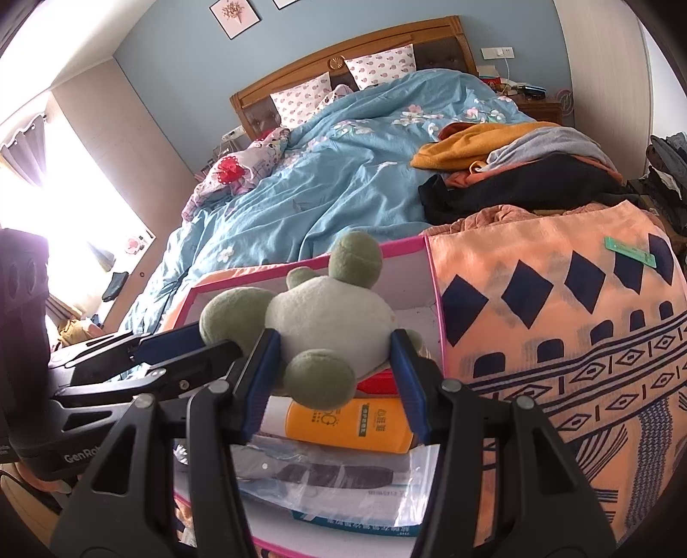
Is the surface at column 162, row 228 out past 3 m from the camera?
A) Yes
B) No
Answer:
B) No
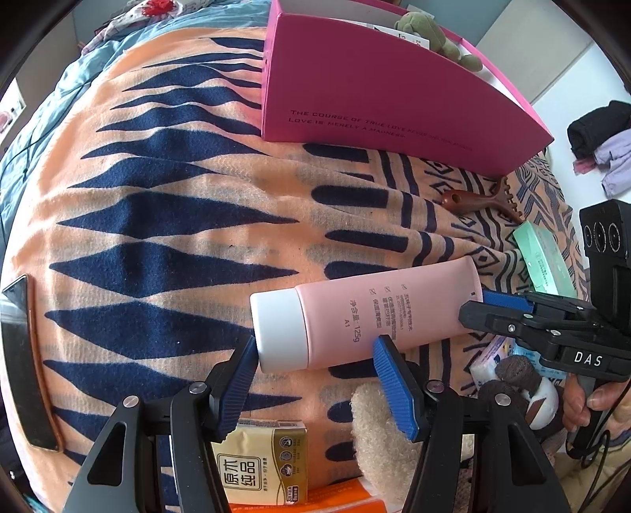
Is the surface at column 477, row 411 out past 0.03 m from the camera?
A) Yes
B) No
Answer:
A) Yes
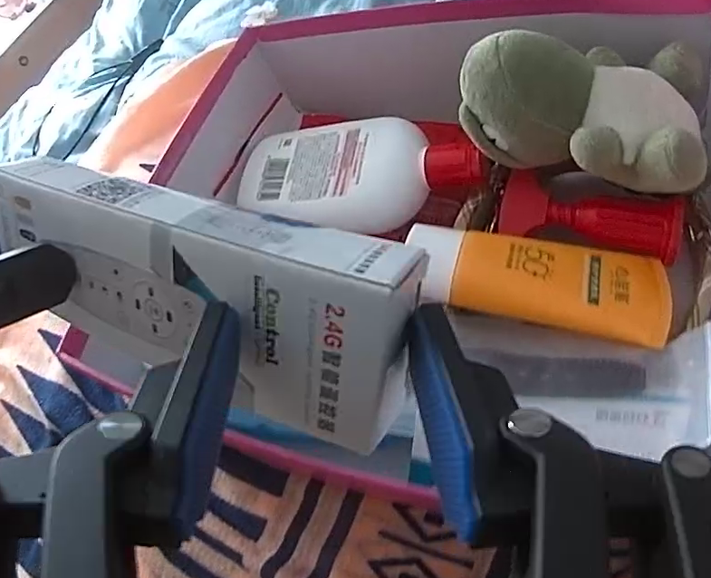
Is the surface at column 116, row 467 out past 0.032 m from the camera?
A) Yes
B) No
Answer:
A) Yes
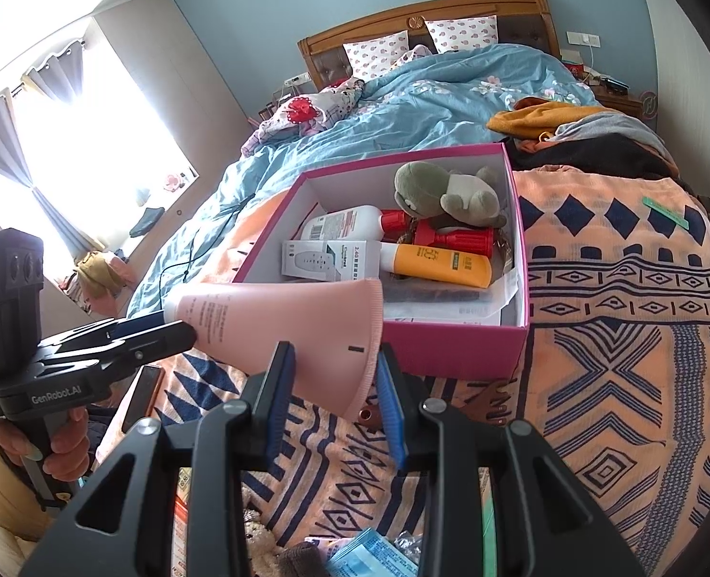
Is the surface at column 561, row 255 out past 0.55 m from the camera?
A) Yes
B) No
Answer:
B) No
